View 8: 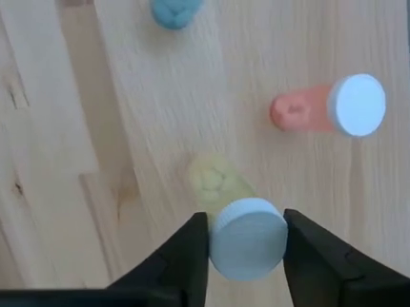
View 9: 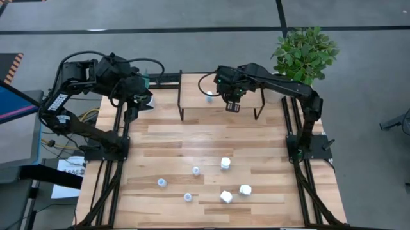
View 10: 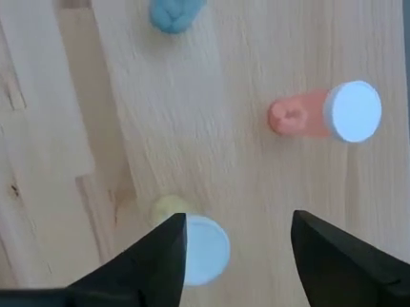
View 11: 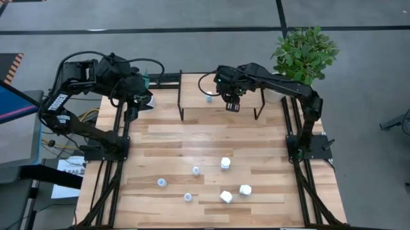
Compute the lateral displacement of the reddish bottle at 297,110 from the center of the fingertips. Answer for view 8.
Right 3.7cm
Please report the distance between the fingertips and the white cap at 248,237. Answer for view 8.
1.5cm
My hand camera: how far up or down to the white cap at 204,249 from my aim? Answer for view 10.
Down 1.3cm
